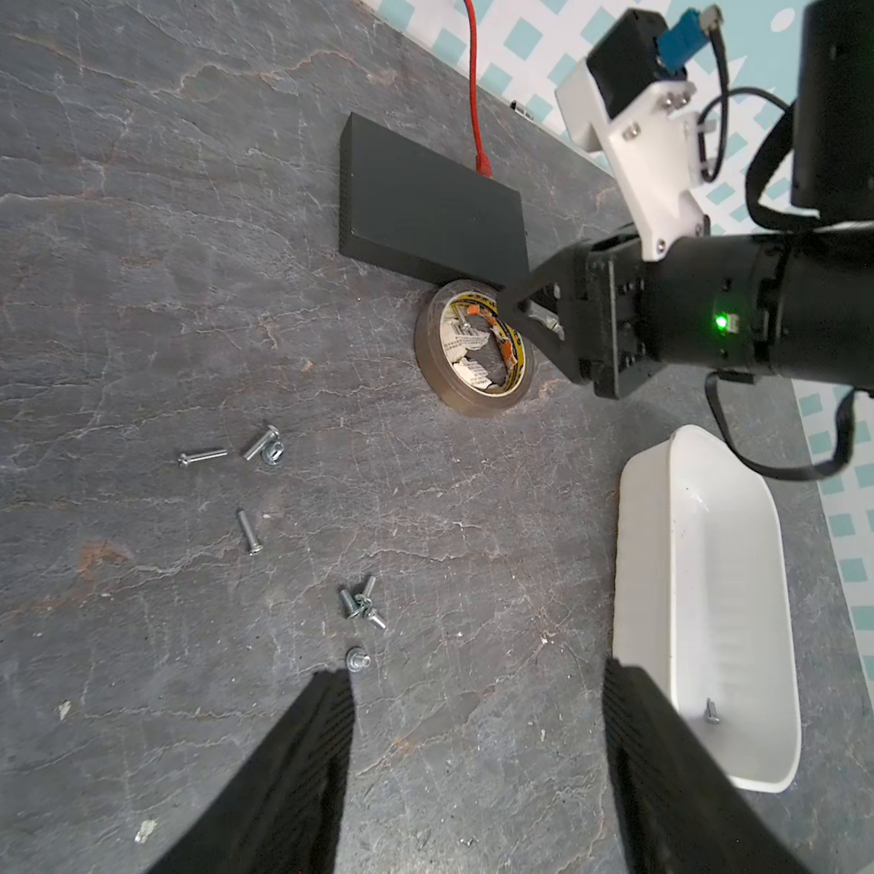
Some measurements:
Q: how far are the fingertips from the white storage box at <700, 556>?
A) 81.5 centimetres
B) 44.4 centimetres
B)
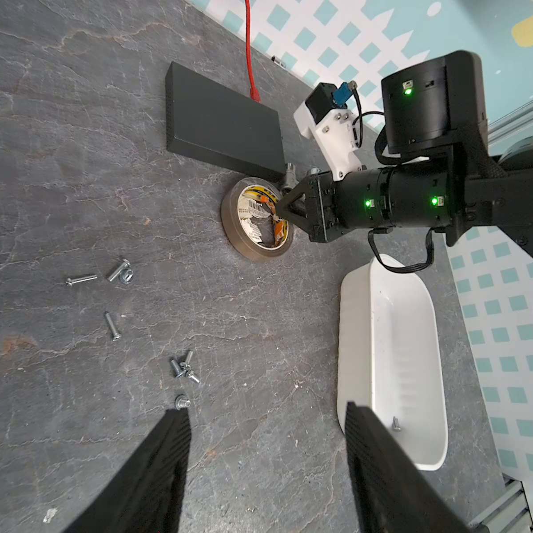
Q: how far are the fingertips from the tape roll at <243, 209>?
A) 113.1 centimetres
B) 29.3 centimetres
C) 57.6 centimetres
B)
